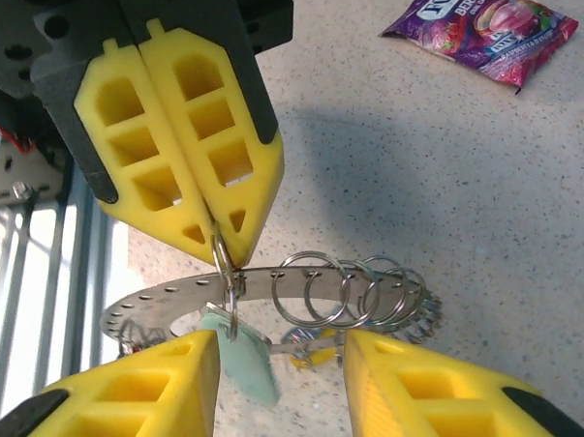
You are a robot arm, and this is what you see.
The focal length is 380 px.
If the gripper moves 8 inches in the direction it points, is it still short of the yellow key located at 315,355, or not?
No.
Sideways, where's the yellow key located at 315,355 compared to the fingertips (inches)? Digits only. Count right as positive.
+1.0
State the up/down offset of the yellow key located at 315,355 from the gripper's pointing line in the gripper's own frame. Measure in inches. Digits only. Use signs: + is up.
-5.4
